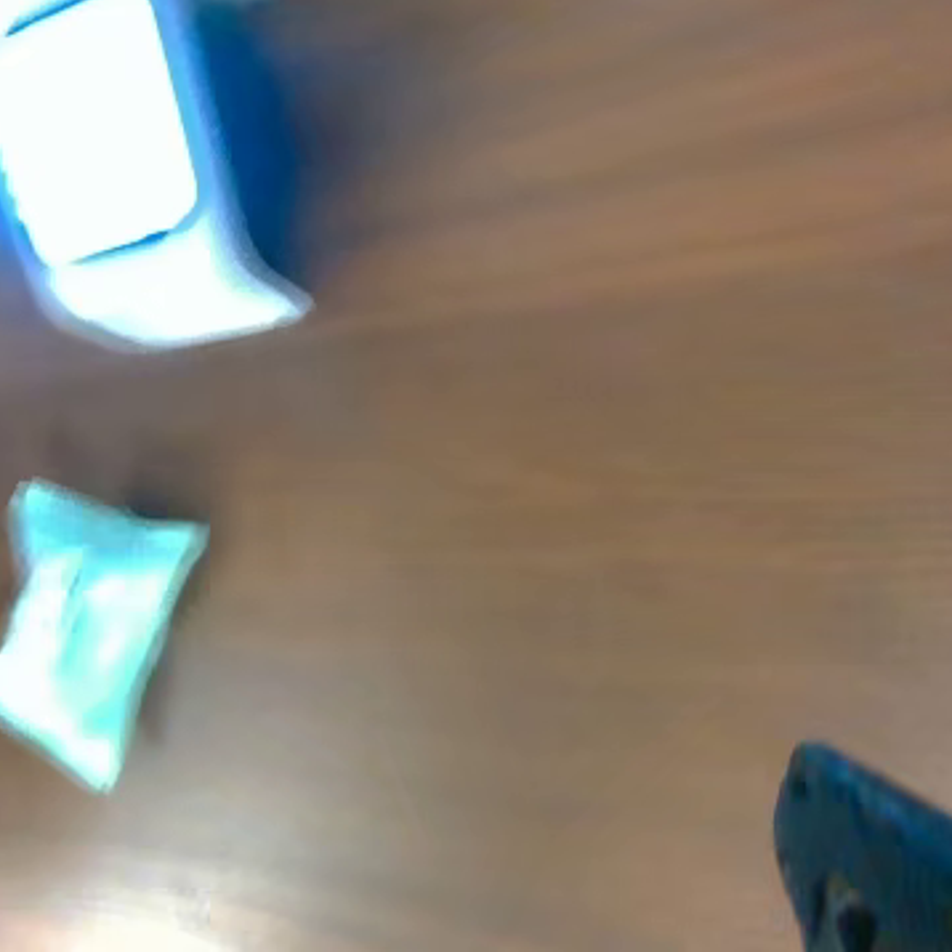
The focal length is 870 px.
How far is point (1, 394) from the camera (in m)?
0.455
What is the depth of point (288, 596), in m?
0.370
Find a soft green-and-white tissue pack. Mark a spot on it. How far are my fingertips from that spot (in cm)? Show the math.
Where the fingertips would meet: pixel (370, 786), depth ≈ 9.5 cm
Soft green-and-white tissue pack: pixel (105, 557), depth ≈ 36.8 cm
Ahead = object depth - fingertip depth = 36.8 - 9.5 = 27.3 cm
Right of the fingertips ≈ -11.4 cm
Down from the fingertips ≈ 0.2 cm
Distance = √(ahead² + right² + down²) = √(27.3² + (-11.4)² + 0.2²) = 29.6 cm
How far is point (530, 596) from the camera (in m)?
0.318
